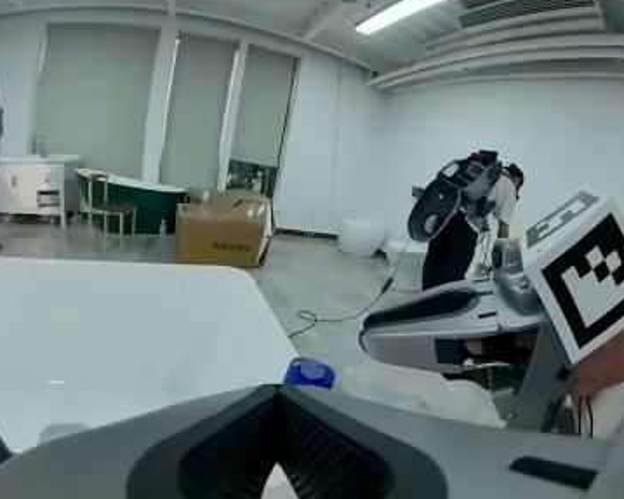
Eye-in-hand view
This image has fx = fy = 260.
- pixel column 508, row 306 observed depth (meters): 0.14
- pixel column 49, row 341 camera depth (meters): 0.61
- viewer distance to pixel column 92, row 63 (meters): 2.18
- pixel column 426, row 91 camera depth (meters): 3.28
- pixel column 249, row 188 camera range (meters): 3.71
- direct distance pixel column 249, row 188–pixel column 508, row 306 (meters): 3.83
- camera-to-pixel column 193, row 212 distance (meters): 2.14
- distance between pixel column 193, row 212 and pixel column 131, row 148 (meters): 1.77
